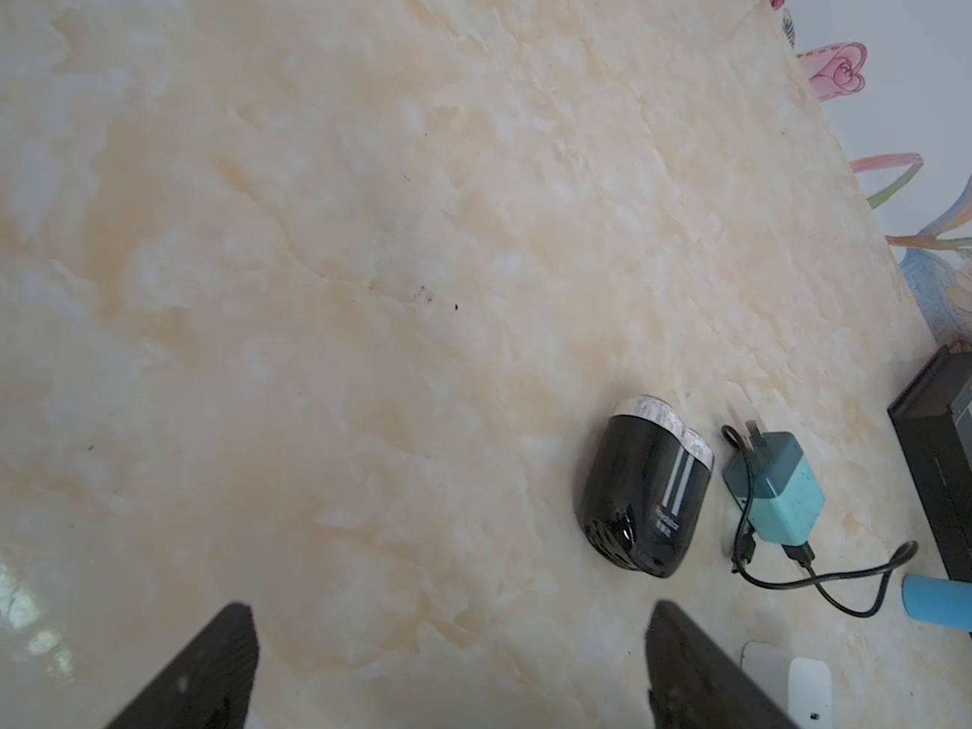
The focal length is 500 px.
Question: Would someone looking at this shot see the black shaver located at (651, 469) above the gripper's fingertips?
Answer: Yes.

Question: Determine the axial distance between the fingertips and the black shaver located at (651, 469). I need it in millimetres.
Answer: Around 112mm.

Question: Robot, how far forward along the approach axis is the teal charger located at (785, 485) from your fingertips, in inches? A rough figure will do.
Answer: Around 6in.

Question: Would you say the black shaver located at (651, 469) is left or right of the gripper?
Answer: Right.

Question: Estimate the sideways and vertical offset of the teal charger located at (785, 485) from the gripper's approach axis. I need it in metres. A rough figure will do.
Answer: Right by 0.18m / down by 0.10m.

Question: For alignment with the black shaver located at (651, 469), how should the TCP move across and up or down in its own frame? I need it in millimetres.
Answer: Right by 87mm / down by 56mm.

